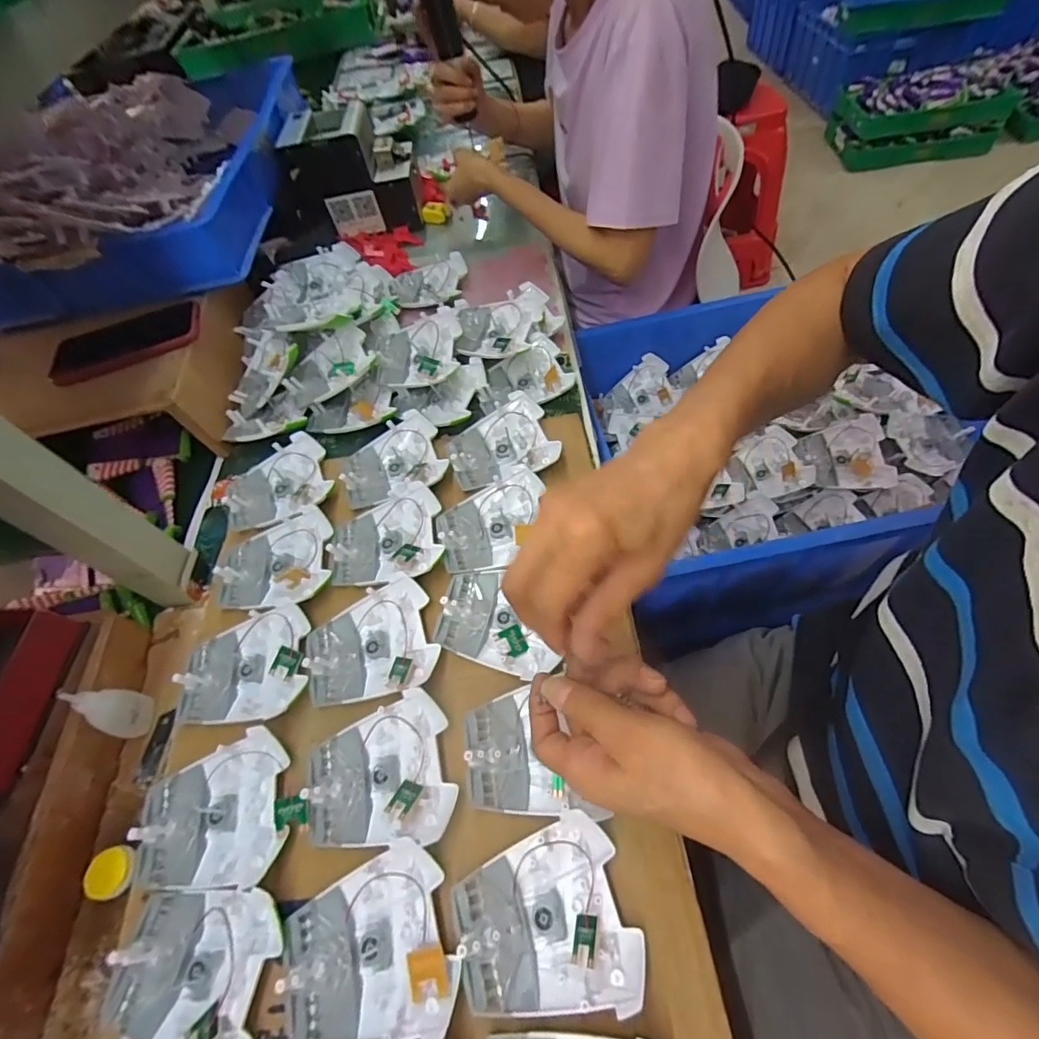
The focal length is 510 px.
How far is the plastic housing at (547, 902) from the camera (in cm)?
31.9
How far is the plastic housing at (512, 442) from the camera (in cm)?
52.9
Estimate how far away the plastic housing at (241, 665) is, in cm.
43.3
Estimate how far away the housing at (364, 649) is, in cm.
43.2
